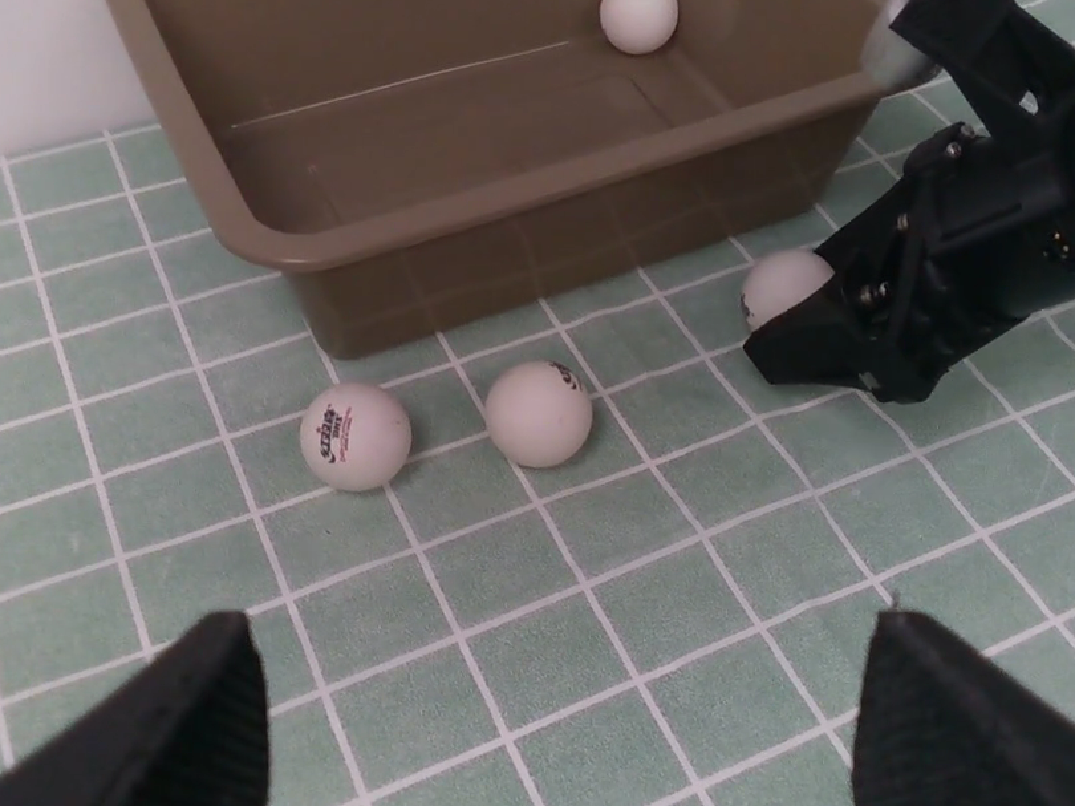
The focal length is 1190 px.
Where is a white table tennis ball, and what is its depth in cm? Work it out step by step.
Position in the image: (535, 403)
Edge pixels: (485, 414), (592, 414)
Size in the image = 592 - 485 = 107 px
Actual size ≈ 3.9 cm
Depth = focal length * actual size / size in the image = 1190 * 3.9 / 107 = 43.4 cm
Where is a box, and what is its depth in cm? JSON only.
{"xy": [446, 160], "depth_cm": 56.8}
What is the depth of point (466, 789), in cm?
36.9
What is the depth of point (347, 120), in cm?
58.6
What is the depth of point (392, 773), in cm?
37.1
